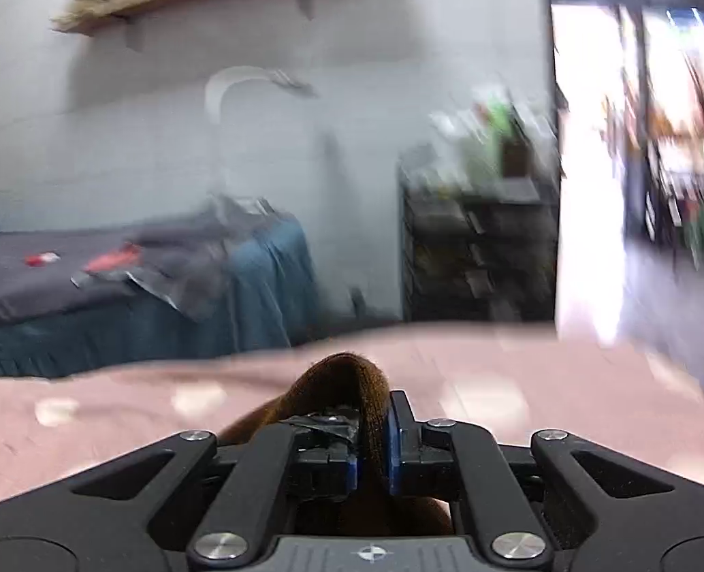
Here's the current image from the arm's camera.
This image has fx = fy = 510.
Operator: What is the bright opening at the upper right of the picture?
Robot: An open doorway
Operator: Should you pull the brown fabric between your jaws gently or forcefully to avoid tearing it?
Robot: Gently
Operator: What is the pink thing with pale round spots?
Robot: A polka-dot cloth covering
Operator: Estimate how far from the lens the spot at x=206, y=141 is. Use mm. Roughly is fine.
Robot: 1603
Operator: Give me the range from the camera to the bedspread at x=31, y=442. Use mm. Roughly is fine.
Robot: 490
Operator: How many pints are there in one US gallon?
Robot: There are eight pints in one US gallon.
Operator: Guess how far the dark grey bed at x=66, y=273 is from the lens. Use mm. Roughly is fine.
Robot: 1108
